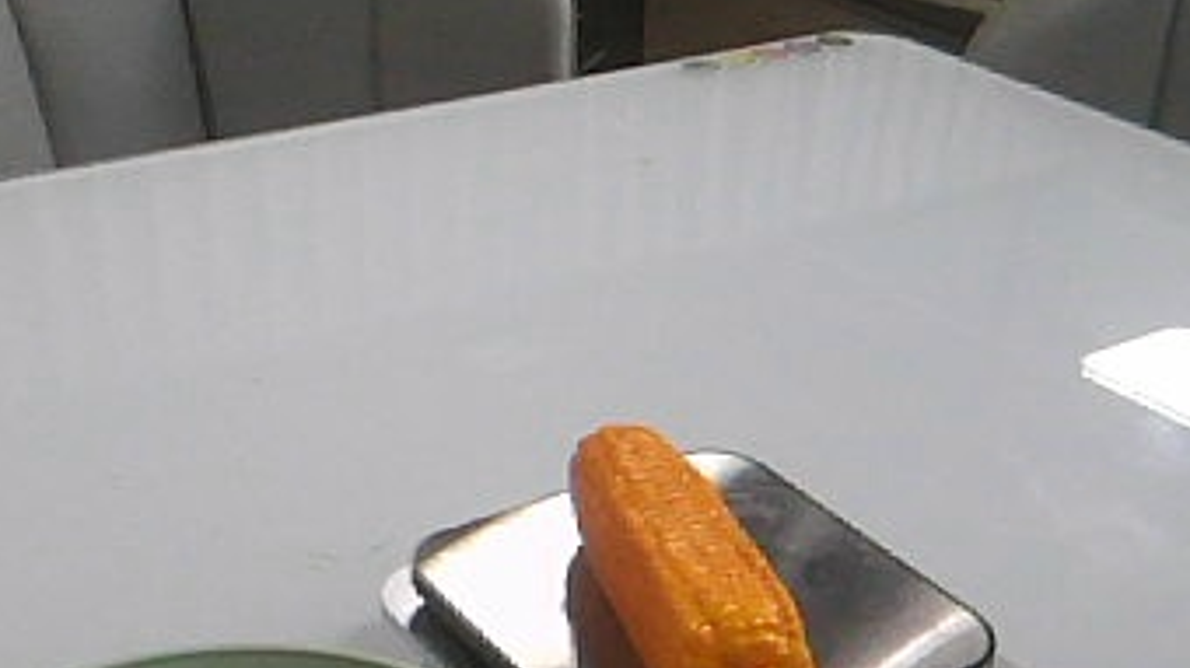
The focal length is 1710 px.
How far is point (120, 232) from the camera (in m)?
0.829
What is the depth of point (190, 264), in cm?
80.1
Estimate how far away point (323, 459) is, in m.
0.653
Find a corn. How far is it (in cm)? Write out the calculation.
Position in the image: (715, 627)
Edge pixels: (620, 616), (756, 544)
Size in pixels = √((756 − 620)² + (616 − 544)²) = 154 px
Physical size ≈ 4.2 cm
Distance = focal length × physical size ÷ size in pixels = 1710 × 4.2 ÷ 154 = 46.6 cm
